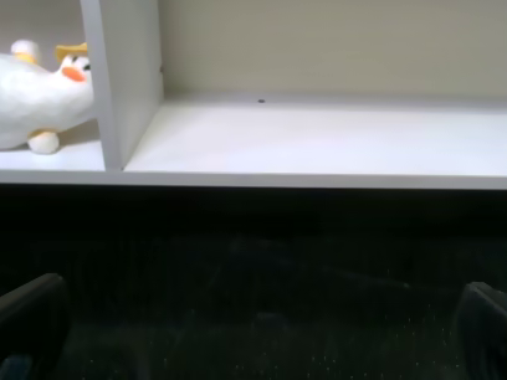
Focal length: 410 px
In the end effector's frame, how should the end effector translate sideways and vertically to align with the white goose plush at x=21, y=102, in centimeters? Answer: left: 19.7, down: 3.8
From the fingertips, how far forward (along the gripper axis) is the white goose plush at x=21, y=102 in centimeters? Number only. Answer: 22.8
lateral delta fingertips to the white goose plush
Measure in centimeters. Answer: left: 19.7
